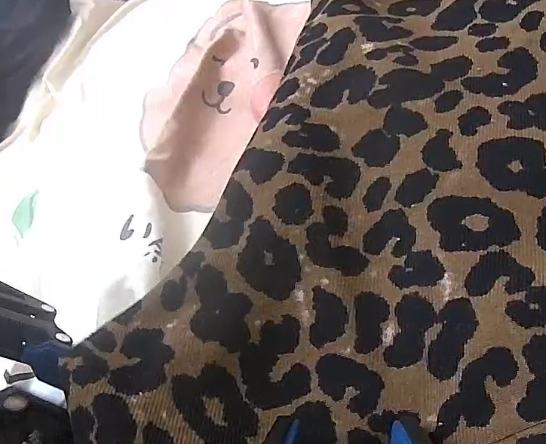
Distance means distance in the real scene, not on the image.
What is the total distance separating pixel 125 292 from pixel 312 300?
122mm

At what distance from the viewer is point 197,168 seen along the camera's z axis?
0.298 meters

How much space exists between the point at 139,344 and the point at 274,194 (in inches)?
2.78

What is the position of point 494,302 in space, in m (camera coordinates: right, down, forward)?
(0.064, 0.023, 0.151)

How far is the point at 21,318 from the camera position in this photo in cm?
22.4

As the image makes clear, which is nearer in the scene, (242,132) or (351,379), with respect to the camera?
(351,379)

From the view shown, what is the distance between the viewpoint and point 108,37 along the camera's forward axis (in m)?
0.538

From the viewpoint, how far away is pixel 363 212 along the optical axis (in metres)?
0.196

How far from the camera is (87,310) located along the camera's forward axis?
0.922ft

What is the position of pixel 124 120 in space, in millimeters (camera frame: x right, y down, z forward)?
(-109, -75, 392)

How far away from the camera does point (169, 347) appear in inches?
6.75

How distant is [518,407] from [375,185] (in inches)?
3.77

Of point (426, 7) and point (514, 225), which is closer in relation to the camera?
point (514, 225)

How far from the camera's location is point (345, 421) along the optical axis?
0.506 feet

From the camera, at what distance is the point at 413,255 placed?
0.175 m

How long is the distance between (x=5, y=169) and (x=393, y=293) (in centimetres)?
43.3

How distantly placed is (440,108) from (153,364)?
0.137 m

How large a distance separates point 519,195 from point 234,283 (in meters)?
0.096

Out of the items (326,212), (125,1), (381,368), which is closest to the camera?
(381,368)

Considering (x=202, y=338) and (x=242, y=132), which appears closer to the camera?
(x=202, y=338)

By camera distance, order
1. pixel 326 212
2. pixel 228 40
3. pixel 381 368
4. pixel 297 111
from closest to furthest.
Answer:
pixel 381 368
pixel 326 212
pixel 297 111
pixel 228 40

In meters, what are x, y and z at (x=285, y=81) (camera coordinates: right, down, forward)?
(0.005, -0.066, 0.257)

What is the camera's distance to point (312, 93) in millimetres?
236
